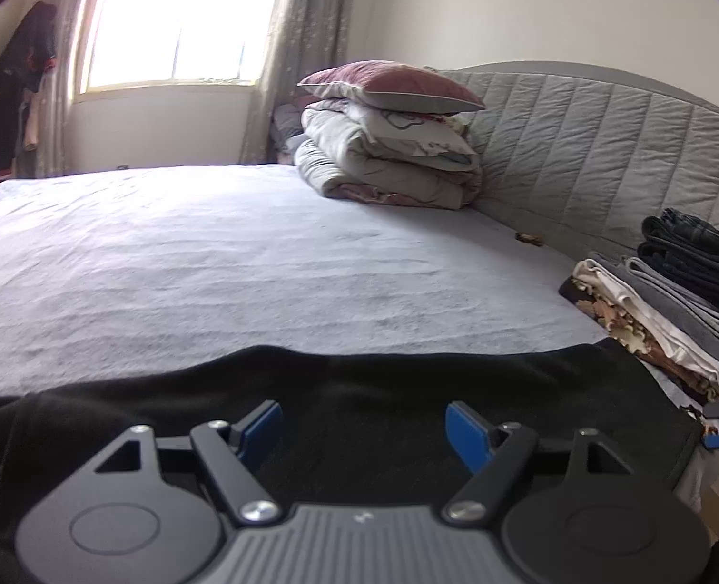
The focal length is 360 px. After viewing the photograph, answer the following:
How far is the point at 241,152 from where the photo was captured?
2337 millimetres

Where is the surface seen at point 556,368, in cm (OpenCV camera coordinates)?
(21.6, 8.0, 34.1)

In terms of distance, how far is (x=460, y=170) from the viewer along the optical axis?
1068 millimetres

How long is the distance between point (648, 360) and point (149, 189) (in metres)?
1.266

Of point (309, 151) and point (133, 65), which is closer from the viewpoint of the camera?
point (309, 151)

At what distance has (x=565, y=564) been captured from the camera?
0.037m

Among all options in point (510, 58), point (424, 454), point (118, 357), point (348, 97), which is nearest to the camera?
point (424, 454)

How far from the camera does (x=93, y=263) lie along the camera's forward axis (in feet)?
1.421

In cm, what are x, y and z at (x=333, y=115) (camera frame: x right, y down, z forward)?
(-9.0, -60.9, 111.9)

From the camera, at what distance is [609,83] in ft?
2.490

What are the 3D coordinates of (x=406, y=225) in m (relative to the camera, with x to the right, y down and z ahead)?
(0.115, -0.165, 0.861)

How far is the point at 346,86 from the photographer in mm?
938

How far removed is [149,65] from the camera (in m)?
1.812

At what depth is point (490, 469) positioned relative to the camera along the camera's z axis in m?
0.072

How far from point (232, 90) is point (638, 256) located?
254.1 cm

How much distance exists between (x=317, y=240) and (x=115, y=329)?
404 millimetres

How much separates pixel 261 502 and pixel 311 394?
199 mm

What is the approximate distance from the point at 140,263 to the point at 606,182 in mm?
1093

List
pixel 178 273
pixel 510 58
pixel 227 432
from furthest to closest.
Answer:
pixel 510 58 > pixel 178 273 > pixel 227 432

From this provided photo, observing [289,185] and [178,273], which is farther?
[289,185]

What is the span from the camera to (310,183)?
3.740 feet

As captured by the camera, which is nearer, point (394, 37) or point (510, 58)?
point (510, 58)

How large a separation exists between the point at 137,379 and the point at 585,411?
412mm
